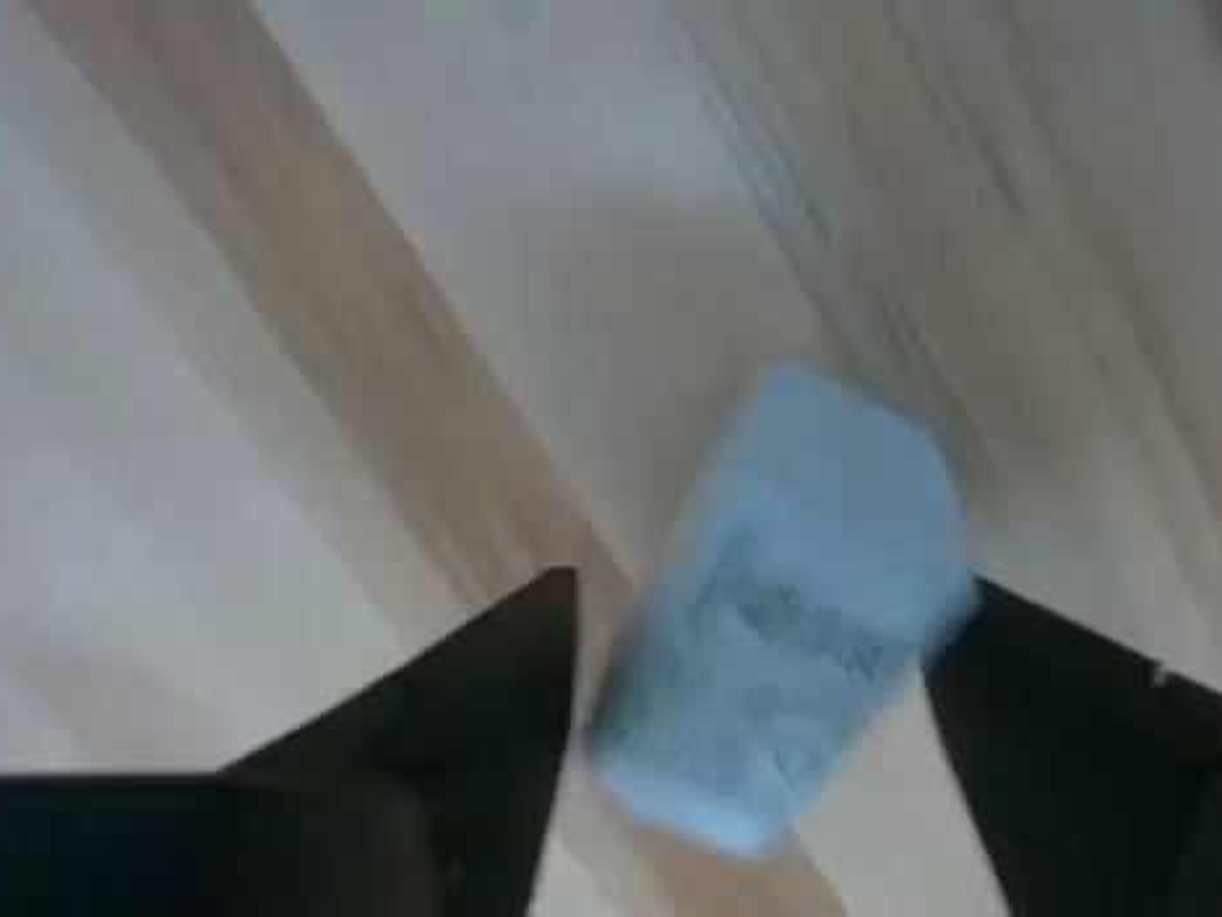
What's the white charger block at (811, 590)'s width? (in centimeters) 2.9 centimeters
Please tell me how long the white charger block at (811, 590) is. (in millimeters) 57 millimeters
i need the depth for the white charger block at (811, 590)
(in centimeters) 8.8 centimeters
